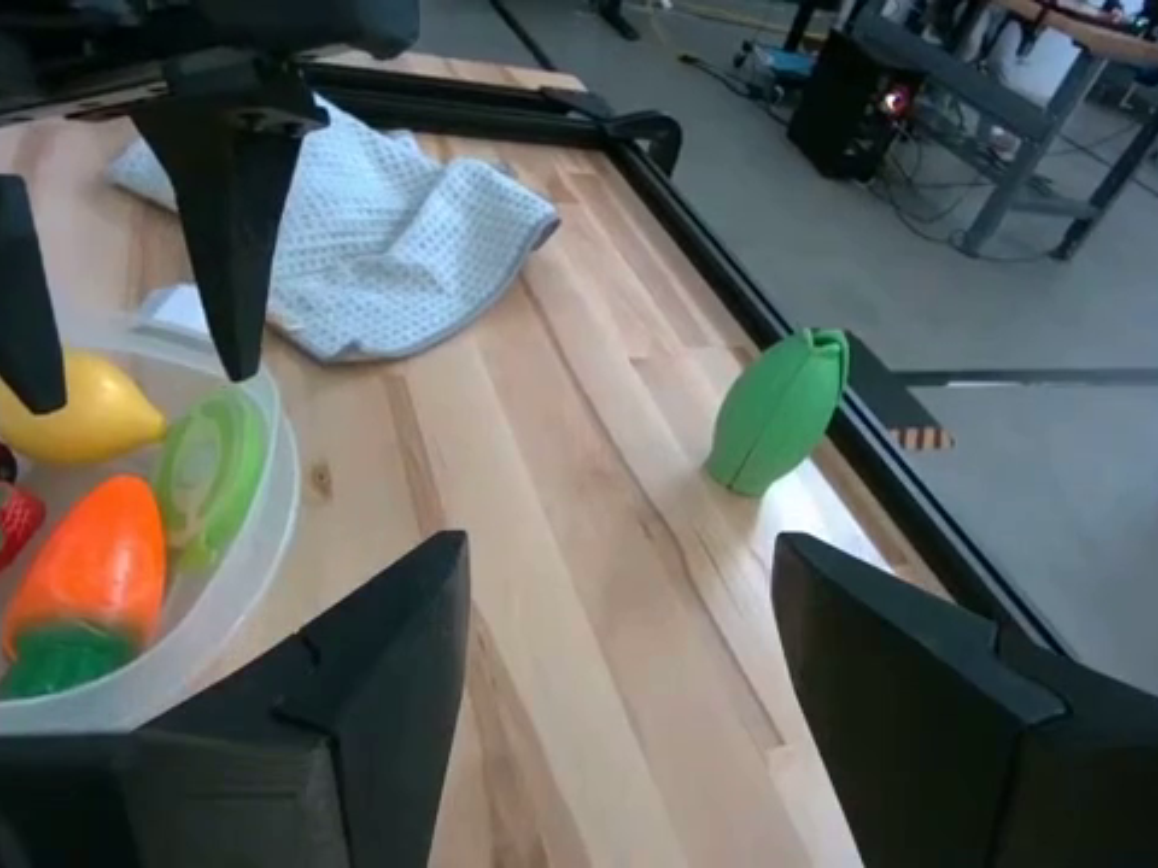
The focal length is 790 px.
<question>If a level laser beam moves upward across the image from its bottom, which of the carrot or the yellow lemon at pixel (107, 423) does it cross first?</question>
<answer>The carrot.</answer>
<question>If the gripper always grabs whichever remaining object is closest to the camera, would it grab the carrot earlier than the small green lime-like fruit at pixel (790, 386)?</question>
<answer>Yes.</answer>
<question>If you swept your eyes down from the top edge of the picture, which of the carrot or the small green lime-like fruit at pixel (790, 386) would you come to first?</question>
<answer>The small green lime-like fruit.</answer>
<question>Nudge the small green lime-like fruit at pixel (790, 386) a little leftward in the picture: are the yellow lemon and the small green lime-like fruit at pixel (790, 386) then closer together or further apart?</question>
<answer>Closer together.</answer>
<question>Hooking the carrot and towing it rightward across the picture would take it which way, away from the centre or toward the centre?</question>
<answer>Toward the centre.</answer>
